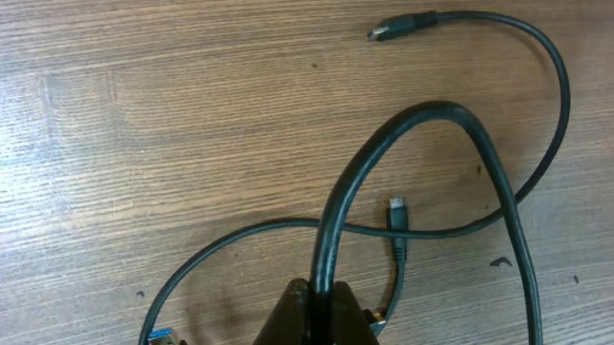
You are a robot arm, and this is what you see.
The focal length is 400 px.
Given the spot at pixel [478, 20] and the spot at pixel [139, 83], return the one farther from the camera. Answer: the spot at pixel [478, 20]
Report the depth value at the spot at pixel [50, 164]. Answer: 24.1 centimetres
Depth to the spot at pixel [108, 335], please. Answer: 25.0 centimetres
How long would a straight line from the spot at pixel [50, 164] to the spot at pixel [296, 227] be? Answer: 15.5 centimetres
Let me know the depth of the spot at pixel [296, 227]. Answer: 26.8 centimetres
